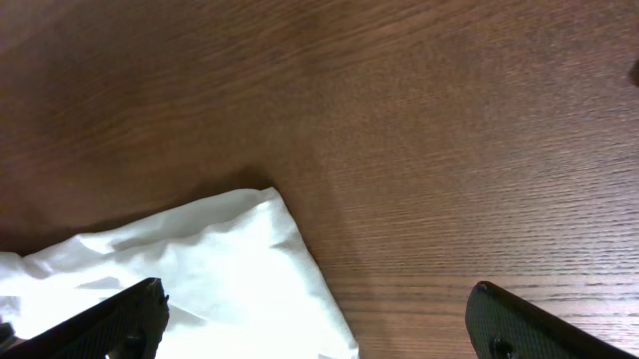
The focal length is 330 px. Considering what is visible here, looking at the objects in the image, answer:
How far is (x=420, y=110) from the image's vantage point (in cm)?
18.0

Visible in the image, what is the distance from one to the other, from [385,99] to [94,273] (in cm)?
31.6

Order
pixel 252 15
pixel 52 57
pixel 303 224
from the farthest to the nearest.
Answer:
pixel 52 57 > pixel 303 224 > pixel 252 15

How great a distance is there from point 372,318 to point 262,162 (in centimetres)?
13.4

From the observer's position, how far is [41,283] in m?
0.339

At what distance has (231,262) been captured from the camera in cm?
25.5

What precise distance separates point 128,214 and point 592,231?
1.092ft

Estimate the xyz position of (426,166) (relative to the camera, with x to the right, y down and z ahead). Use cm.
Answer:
(6.4, -0.7, 18.7)

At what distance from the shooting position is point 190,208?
25.7 cm

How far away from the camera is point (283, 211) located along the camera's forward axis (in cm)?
22.6

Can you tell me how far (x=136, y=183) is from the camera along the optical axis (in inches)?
10.73

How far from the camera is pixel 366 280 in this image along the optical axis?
0.220 metres

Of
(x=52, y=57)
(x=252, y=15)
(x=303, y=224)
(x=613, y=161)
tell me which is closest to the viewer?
(x=613, y=161)

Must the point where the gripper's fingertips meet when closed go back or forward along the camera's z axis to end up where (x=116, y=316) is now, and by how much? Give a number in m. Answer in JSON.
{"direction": "back", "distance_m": 0.023}

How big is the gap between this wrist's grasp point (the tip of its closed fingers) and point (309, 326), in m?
0.171

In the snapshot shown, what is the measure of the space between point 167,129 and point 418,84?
18.4 cm

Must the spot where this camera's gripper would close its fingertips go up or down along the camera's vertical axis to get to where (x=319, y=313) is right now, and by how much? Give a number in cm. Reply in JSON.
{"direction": "down", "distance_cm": 6.6}

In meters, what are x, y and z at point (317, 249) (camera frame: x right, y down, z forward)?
(0.000, 0.050, 0.227)

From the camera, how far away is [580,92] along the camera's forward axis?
0.153m

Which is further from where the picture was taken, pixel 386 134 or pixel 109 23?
pixel 109 23

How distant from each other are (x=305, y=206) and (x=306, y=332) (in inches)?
4.08

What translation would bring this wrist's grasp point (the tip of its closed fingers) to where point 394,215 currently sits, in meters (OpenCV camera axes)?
(0.049, -0.012, 0.106)

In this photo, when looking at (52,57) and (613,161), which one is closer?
(613,161)

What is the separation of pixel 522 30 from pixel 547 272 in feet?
0.426

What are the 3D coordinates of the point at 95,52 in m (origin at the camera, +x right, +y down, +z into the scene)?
(-0.173, -0.099, 0.251)

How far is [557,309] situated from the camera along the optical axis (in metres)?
0.182

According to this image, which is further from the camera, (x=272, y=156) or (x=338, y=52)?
(x=272, y=156)
